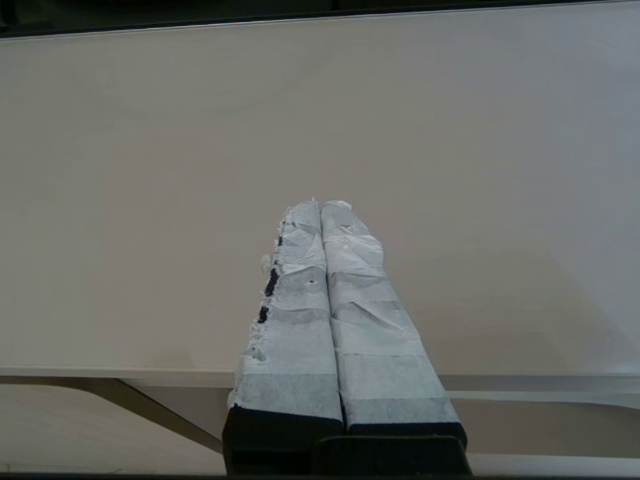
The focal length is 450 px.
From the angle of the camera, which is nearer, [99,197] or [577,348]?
[577,348]

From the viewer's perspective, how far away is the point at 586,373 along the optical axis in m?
0.202

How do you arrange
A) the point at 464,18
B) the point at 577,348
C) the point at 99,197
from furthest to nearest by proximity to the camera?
the point at 464,18
the point at 99,197
the point at 577,348

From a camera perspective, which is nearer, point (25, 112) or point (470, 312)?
point (470, 312)

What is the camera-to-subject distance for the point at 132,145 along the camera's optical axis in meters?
0.289

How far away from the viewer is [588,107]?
29.7cm

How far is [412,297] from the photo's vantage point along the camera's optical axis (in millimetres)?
225

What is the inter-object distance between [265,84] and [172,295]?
0.172m

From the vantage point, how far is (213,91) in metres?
0.317

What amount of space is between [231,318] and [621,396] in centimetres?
18.0

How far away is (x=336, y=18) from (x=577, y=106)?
0.187 meters

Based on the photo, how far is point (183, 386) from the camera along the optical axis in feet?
0.688

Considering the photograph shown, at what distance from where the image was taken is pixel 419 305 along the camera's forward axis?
0.731 ft

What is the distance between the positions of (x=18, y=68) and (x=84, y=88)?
0.071m

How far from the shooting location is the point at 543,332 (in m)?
0.214

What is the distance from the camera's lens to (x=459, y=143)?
0.283 metres

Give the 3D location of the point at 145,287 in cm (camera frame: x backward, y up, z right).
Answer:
(-22.9, -2.5, -9.3)

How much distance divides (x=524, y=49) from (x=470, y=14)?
0.055 meters

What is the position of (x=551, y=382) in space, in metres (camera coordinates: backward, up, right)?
(-0.203, -0.063, 0.101)

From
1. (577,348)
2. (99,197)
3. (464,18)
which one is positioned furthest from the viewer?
(464,18)

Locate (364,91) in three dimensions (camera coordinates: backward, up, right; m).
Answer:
(-0.312, 0.102, 0.030)

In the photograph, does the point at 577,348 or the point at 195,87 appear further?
the point at 195,87

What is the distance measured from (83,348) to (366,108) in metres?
0.224
